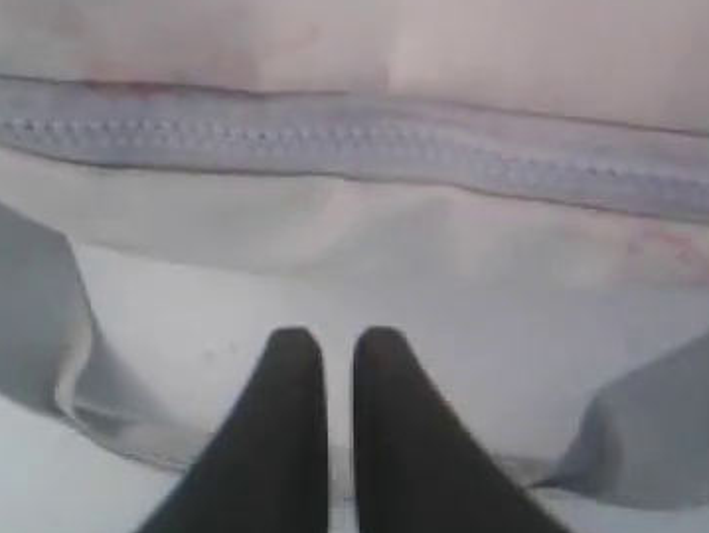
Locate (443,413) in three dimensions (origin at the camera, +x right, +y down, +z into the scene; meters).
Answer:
(0.008, 0.014, 0.095)

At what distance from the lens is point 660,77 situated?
23.8cm

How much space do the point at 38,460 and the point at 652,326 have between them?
175mm

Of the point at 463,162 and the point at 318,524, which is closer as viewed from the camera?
the point at 318,524

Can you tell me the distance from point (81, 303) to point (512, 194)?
0.13 meters

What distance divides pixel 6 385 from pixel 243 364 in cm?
7.2

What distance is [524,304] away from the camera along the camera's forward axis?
0.26m

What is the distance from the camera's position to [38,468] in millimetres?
287

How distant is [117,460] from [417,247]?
0.355ft

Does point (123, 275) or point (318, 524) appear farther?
point (123, 275)

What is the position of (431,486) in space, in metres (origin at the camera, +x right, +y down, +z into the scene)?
(0.006, 0.018, 0.084)

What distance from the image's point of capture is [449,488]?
8.3 cm

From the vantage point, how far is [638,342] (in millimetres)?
255

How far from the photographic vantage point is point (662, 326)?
0.25m

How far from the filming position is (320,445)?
0.314 feet

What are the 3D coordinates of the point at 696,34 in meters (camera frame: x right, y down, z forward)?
(0.082, -0.056, 0.235)

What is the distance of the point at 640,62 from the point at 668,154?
0.03m

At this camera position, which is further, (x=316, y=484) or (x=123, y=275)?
(x=123, y=275)

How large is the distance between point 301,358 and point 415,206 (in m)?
0.14

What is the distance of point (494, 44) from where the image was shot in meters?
0.24

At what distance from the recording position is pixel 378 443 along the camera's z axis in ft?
0.30
